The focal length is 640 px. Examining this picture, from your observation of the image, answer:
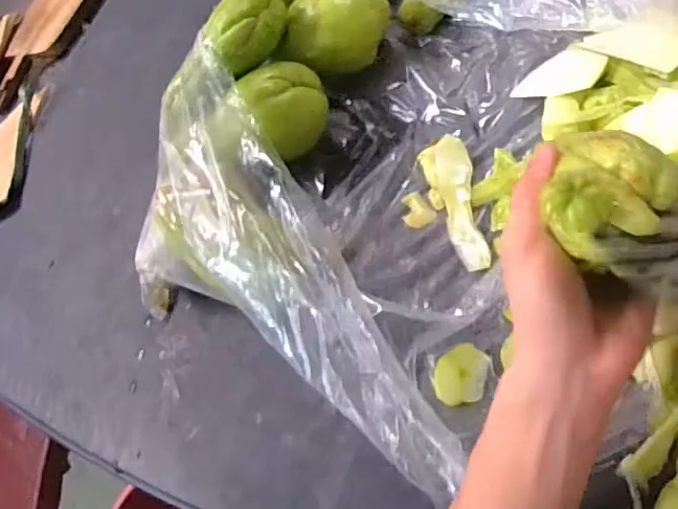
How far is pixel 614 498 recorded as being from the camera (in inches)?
14.32

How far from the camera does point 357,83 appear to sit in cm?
61.4

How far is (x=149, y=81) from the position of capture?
77.0 cm

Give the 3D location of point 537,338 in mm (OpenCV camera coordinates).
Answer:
(92, 40, 293)

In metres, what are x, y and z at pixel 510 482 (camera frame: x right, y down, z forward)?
(0.079, 0.116, 0.305)

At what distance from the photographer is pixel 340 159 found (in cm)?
58.9

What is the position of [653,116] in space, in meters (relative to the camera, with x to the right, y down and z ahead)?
(0.222, -0.100, 0.412)

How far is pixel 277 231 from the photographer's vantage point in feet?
1.52

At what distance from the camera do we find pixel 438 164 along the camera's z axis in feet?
1.73

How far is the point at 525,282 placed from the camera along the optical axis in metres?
0.29

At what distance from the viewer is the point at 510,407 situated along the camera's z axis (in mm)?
303

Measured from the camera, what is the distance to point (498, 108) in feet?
1.76
